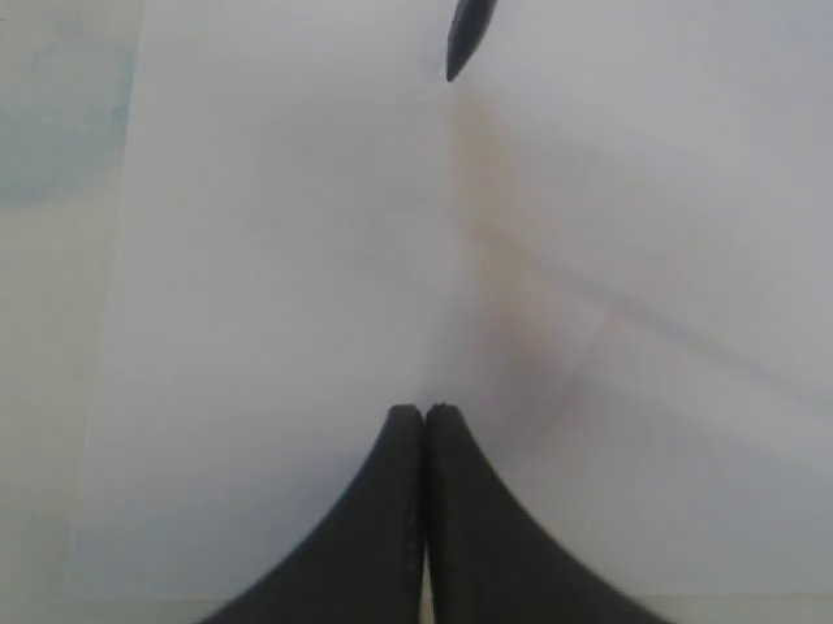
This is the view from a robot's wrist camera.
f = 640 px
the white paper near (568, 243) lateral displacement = Right: 34 millimeters.
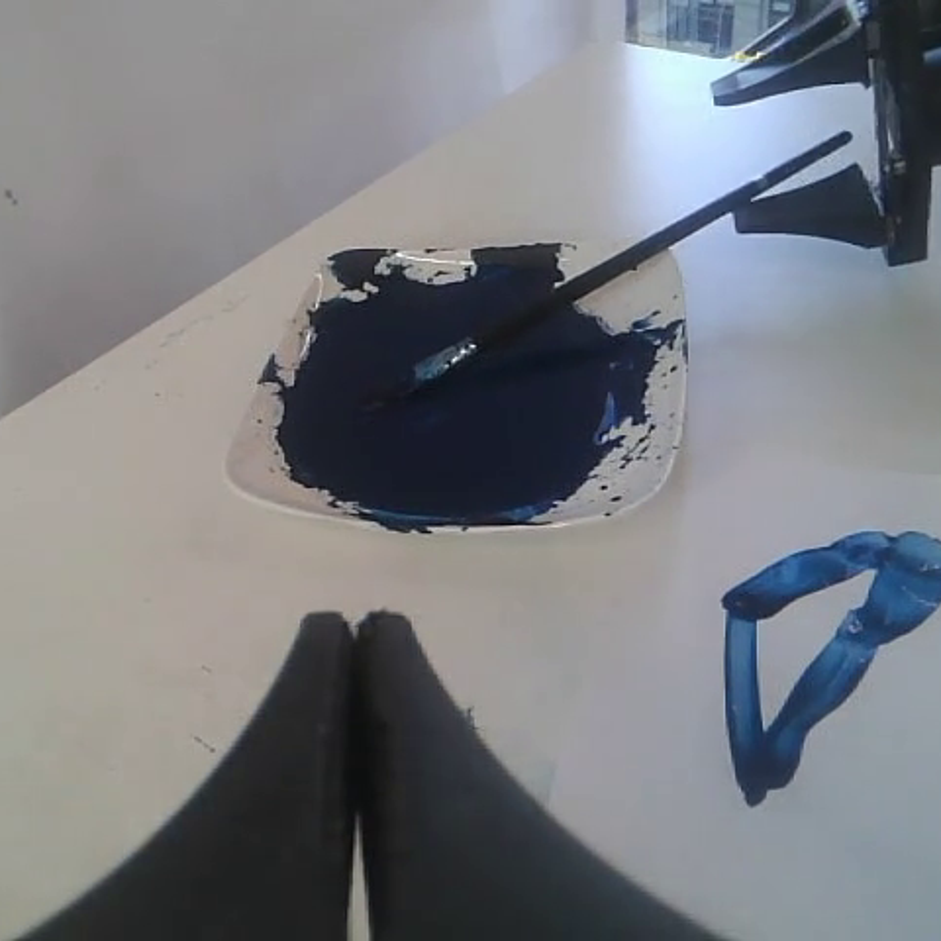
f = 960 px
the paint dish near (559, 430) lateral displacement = Right: 112 millimeters.
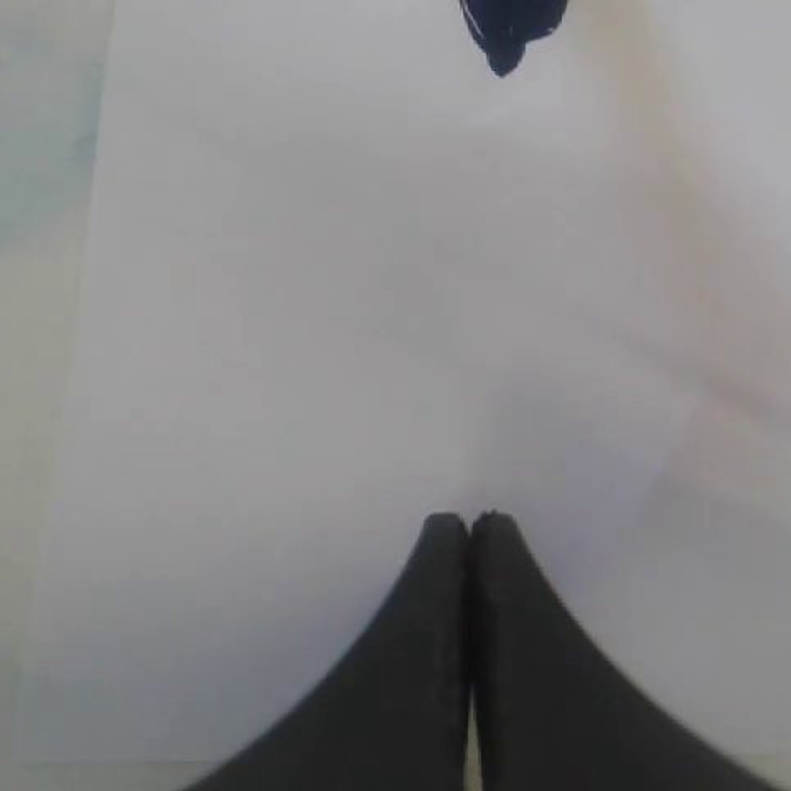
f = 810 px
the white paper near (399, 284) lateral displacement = Left: 12 millimeters.
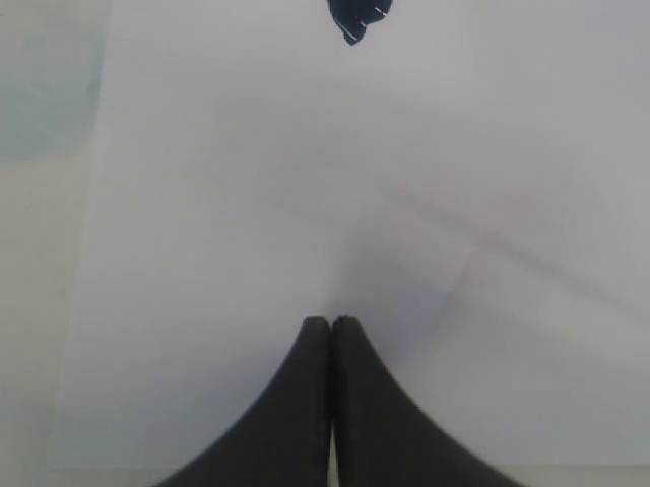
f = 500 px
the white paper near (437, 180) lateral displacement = Right: 32 millimeters.
